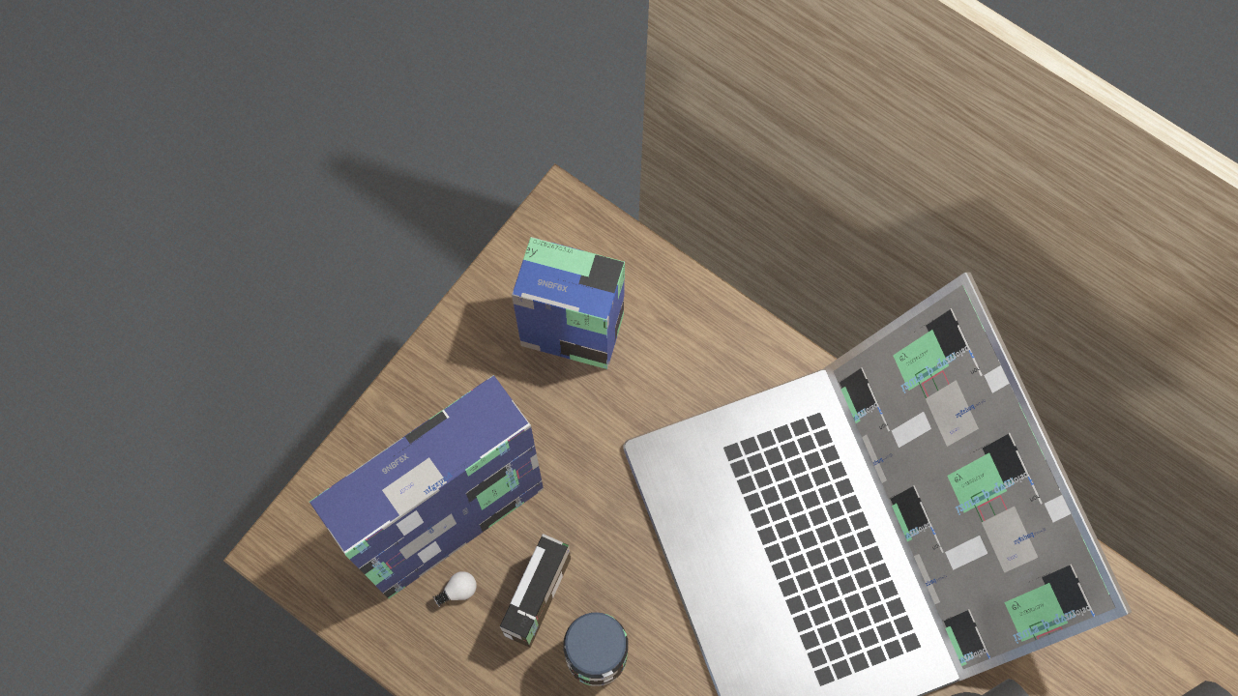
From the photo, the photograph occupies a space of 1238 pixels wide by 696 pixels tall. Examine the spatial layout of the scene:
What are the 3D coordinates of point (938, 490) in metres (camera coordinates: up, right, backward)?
(-0.143, 0.320, -1.484)

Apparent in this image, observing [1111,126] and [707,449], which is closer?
[1111,126]

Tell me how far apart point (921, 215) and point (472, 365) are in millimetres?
523

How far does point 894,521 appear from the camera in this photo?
5.031 ft

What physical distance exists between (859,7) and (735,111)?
358mm

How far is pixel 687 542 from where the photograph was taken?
1.529 metres

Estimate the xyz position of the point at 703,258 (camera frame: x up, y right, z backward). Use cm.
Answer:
(13.3, 12.5, -219.4)

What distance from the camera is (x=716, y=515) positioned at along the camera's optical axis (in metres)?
1.537

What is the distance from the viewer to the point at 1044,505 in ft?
4.556

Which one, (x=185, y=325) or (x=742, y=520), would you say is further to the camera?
(x=185, y=325)

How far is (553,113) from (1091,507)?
1.053 m

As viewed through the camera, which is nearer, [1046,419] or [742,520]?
[742,520]

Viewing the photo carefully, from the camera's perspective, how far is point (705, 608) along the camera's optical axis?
4.948 ft

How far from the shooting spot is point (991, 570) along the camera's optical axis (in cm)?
144.3

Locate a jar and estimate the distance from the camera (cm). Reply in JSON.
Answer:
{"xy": [596, 649], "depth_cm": 139.9}

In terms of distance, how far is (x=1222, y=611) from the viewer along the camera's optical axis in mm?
2021

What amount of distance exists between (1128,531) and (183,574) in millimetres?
1356

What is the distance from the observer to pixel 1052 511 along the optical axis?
138.2cm
